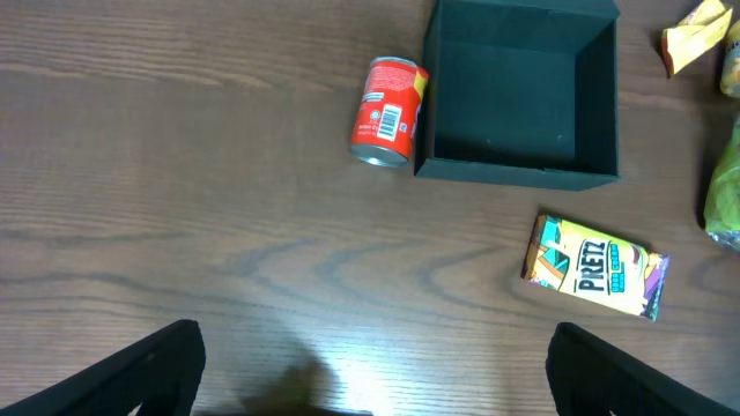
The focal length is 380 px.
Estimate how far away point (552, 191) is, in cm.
45.7
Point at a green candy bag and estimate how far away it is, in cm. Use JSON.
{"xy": [715, 217], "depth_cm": 43.4}
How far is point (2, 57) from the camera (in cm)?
44.7
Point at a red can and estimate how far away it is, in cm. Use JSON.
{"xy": [384, 132], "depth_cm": 38.4}
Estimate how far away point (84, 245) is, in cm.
42.4
